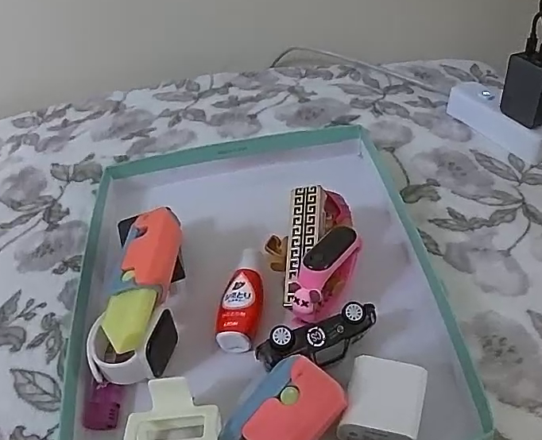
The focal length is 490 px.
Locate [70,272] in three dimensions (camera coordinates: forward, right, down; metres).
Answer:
(0.367, -0.160, 0.038)

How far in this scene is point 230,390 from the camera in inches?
10.72

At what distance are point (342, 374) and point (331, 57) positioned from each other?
0.46 metres

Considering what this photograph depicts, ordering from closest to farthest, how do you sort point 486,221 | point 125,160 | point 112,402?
point 112,402 < point 486,221 < point 125,160

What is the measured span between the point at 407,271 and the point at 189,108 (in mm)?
327

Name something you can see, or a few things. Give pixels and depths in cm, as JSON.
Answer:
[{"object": "coral-and-blue blocky toy", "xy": [282, 433], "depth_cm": 22.0}, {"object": "glossy black toy car", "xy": [318, 337], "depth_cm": 26.0}, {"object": "shallow rectangular tray", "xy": [445, 318], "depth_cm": 27.2}, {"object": "pink wristband", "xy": [327, 262], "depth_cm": 27.6}, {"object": "small red bottle", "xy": [240, 311], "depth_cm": 29.0}, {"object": "white smartwatch", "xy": [135, 361], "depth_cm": 25.9}]

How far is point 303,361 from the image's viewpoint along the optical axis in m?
0.24

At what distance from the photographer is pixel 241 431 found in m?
0.23

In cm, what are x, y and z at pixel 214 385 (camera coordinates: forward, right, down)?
(27.5, -3.4, 9.7)

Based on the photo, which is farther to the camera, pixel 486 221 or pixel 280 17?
pixel 280 17

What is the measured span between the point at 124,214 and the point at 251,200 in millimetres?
109

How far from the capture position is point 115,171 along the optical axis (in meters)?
0.42

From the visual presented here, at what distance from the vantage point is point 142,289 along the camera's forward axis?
0.893ft

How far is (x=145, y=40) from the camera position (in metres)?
0.60

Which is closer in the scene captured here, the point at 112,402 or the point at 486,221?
the point at 112,402

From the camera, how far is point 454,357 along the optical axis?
273 millimetres

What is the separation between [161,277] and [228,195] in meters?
0.14

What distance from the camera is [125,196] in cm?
42.3
